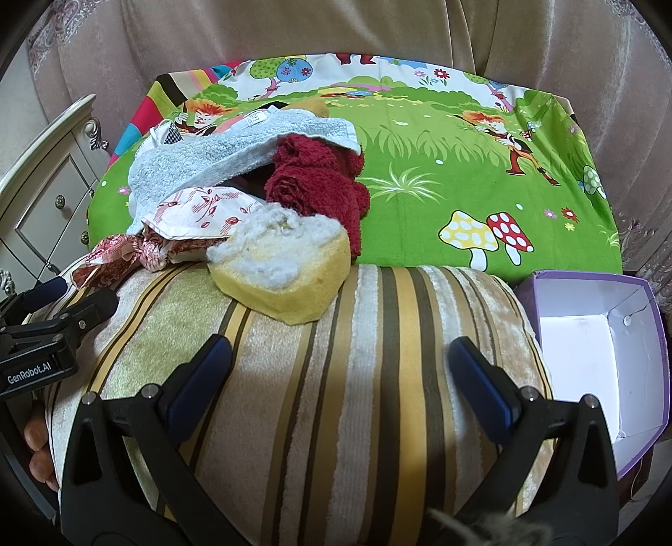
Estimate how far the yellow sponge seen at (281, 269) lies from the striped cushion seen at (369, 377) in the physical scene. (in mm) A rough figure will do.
approx 60 mm
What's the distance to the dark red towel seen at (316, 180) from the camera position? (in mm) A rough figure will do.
The camera is 154 mm from the dark red towel seen at (316, 180).
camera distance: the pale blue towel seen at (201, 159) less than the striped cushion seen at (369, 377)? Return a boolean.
False
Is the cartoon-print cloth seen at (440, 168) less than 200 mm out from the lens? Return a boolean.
False
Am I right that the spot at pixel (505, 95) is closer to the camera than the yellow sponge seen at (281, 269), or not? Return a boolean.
False
